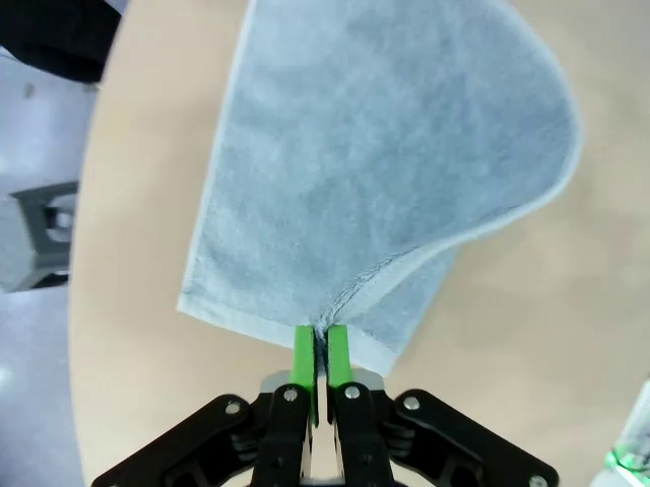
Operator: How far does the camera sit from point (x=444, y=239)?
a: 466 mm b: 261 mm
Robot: b
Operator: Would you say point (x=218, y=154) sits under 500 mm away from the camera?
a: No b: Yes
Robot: b
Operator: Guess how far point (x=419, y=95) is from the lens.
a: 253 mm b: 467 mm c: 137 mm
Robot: a
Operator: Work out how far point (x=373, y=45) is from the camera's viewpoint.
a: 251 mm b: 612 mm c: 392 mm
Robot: a
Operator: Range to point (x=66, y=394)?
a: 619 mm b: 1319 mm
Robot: b
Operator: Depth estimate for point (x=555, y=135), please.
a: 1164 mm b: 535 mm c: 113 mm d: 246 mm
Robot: d
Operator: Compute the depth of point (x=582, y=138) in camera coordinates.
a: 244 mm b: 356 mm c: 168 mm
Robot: a
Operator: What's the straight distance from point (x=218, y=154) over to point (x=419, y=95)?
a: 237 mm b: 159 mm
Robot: b
